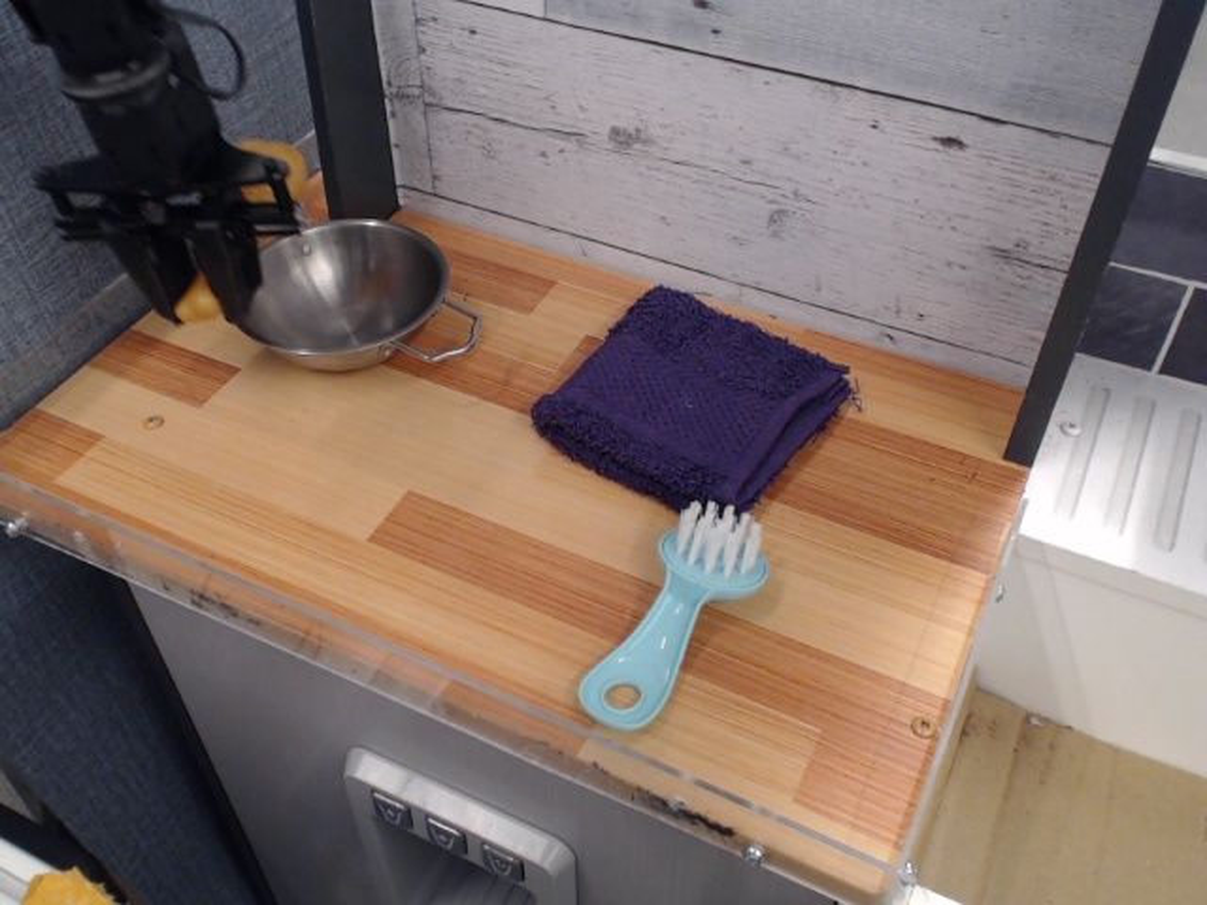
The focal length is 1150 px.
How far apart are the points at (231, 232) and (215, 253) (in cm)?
1.0
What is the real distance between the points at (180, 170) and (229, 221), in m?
0.026
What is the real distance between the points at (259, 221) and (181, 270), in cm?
5.8
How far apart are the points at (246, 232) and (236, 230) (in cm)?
0.4
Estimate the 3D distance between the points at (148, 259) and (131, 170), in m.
0.041
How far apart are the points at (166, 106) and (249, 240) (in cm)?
6.8
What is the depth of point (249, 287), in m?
0.485
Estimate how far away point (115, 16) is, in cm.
38.7
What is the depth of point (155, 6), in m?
0.397
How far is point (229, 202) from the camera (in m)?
0.445
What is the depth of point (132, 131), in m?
0.415
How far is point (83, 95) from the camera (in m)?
0.397
